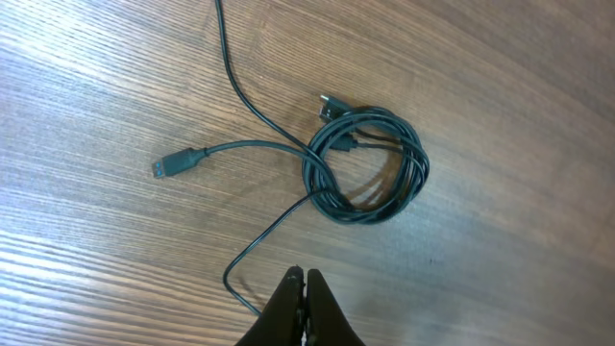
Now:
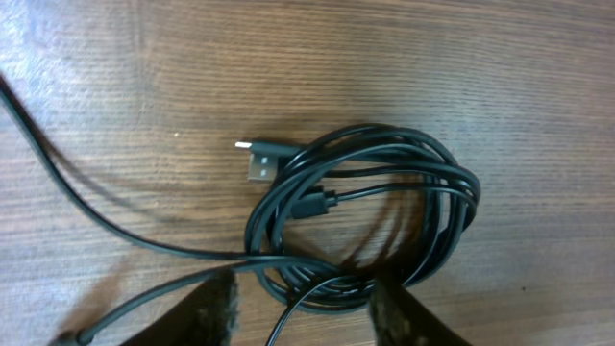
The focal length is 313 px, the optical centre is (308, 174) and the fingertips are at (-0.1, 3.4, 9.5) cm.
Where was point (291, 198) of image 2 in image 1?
[336, 134]
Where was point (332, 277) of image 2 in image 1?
[334, 193]
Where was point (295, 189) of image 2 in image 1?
[339, 129]
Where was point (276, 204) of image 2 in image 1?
[328, 133]
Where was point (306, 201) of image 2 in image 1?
[342, 139]
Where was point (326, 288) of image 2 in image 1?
[330, 200]
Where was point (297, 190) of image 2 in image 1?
[340, 131]
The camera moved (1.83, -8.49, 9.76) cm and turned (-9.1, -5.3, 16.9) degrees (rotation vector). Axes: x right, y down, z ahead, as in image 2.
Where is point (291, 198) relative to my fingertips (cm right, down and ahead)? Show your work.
Match in image 1: (336, 134)
Lens distortion: small
Without the rotation = (336, 134) rotated by (9.1, 5.3, -16.9) degrees = (346, 71)
Parallax in y = 71 − 198 = -127 px
Pixels from centre = 71 − 174 = -103 px
Depth = (focal length × move down − pixels from centre × move ahead) ÷ parallax = (313 × (-8.49) − (-103) × 9.76) ÷ (-127) = (-2657.37 − (-1005.28)) ÷ (-127) = -1652.09 ÷ (-127) = 13.0 cm
Right of the camera = (x − centre x) × depth ÷ focal length = (291 − 308) × 13.0 ÷ 313 = -0.7 cm
Down from the camera = (y − centre y) × depth ÷ focal length = (198 − 174) × 13.0 ÷ 313 = 1.0 cm
From the fingertips = (right, down, depth) − fingertips = (-0.7, 1.0, 13.0) − (-0.1, 3.4, 9.5) = (-0.6, -2.4, 3.5) cm
Between the fingers? no
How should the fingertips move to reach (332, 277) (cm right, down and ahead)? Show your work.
Match in image 1: (334, 193)
Lens distortion: small
Without the rotation = (334, 193) rotated by (9.1, 5.3, -16.9) degrees = (360, 131)
Parallax in y = 131 − 277 = -146 px
Pixels from centre = 131 − 174 = -43 px
Depth = (focal length × move down − pixels from centre × move ahead) ÷ parallax = (313 × (-8.49) − (-43) × 9.76) ÷ (-146) = (-2657.37 − (-419.68)) ÷ (-146) = -2237.69 ÷ (-146) = 15.3 cm
Right of the camera = (x − centre x) × depth ÷ focal length = (332 − 308) × 15.3 ÷ 313 = 1.2 cm
Down from the camera = (y − centre y) × depth ÷ focal length = (277 − 174) × 15.3 ÷ 313 = 5.0 cm
From the fingertips = (right, down, depth) − fingertips = (1.2, 5.0, 15.3) − (-0.1, 3.4, 9.5) = (1.3, 1.6, 5.8) cm
Between the fingers? no
